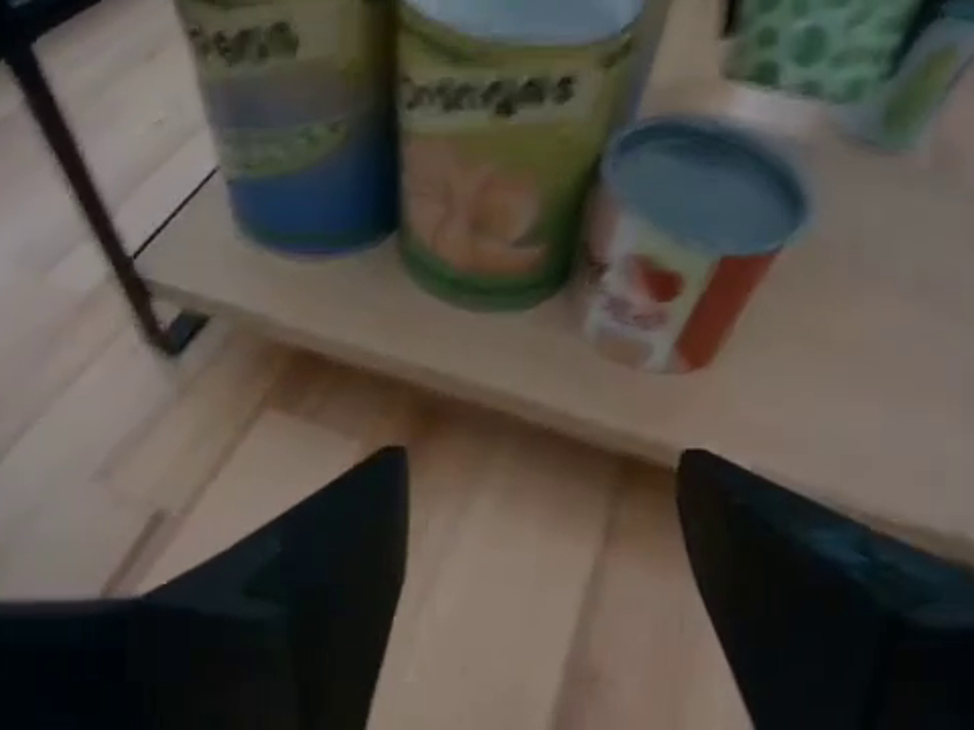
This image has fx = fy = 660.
**Question:** need width of the can at (x=701, y=209)
(Unit: m) Tell me briefly.
**Answer:** In reality, the can at (x=701, y=209) is 0.056 m wide.

**Question:** need width of the printed label at (x=453, y=100)
(Unit: m) Tell me briefly.
**Answer:** In reality, the printed label at (x=453, y=100) is 0.013 m wide.

**Question:** What would a ruler say the can at (x=701, y=209) is, lengthwise? (Unit: m) Use a full sentence.
**Answer:** The longest measurement of the can at (x=701, y=209) is around 0.088 m.

**Question:** Between the printed label at (x=453, y=100) and the shelf board at (x=918, y=384), how far is it? (Unit: m) Use a full sentence.
**Answer:** Measured point to point, the shelf board at (x=918, y=384) and the printed label at (x=453, y=100) are 0.204 m apart.

**Question:** How long is the printed label at (x=453, y=100) in reality? (Unit: m) Use a full sentence.
**Answer:** Tip to tip, the printed label at (x=453, y=100) measures about 0.056 m.

